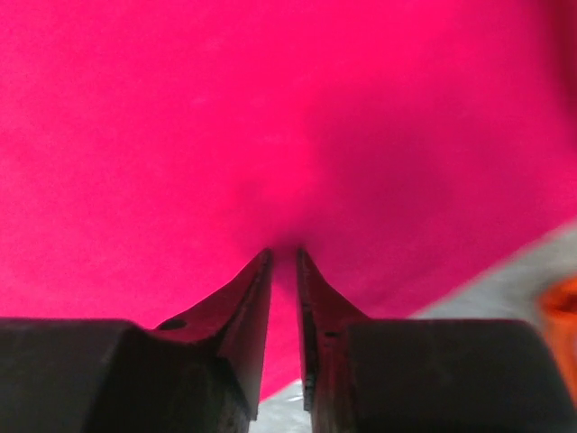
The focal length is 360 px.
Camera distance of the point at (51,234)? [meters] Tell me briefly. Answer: Roughly 0.145 metres from the viewpoint.
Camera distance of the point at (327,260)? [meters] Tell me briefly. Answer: Roughly 0.157 metres from the viewpoint.
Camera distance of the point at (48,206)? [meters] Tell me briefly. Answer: Roughly 0.138 metres from the viewpoint.
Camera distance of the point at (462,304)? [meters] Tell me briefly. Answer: Roughly 0.165 metres from the viewpoint.
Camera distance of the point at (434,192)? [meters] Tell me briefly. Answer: Roughly 0.141 metres from the viewpoint.
